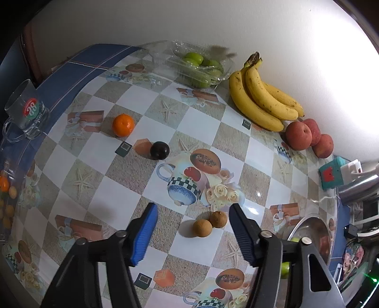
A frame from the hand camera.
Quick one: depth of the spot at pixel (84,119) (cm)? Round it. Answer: 21 centimeters
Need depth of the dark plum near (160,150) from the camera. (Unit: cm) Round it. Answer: 20 centimeters
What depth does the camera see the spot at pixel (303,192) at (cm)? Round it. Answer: 26 centimeters
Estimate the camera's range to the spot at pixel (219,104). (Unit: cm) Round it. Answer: 29 centimeters
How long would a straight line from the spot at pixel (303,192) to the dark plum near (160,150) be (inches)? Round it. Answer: 13 inches
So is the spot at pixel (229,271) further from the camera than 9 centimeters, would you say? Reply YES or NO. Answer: YES
